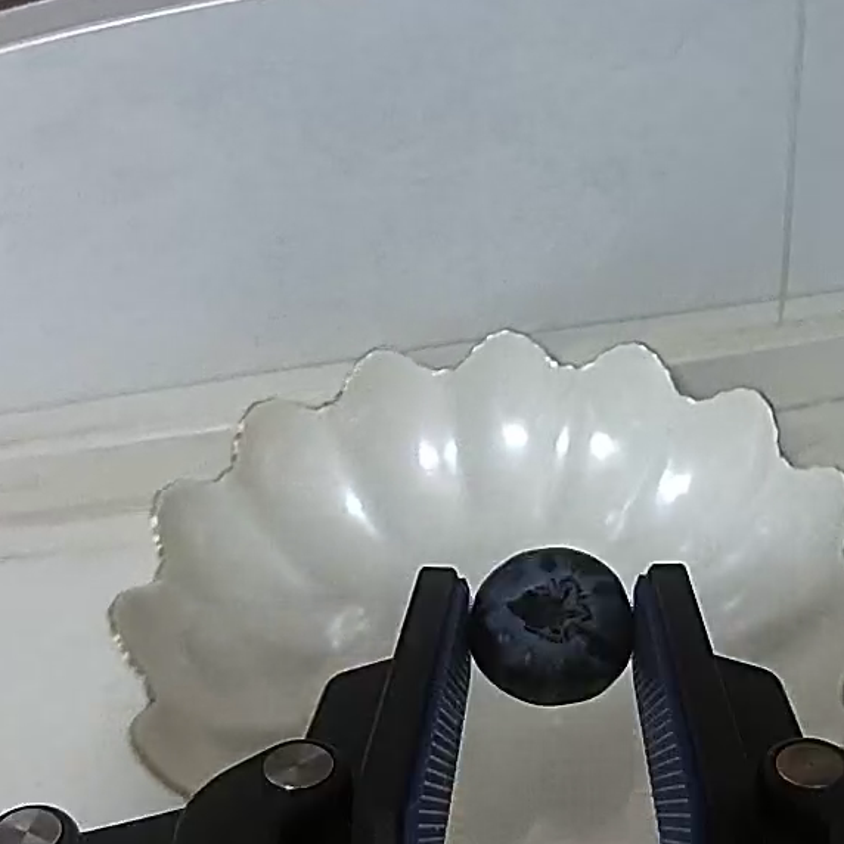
The blueberry at <549, 614> width?
=> Around 21 millimetres, I'd say.
what is distance of the blueberry at <549, 614> to the camera
=> Depth: 113 millimetres.
How far is the white scalloped bowl from me, looking through this camera?
=> 393 millimetres or so.
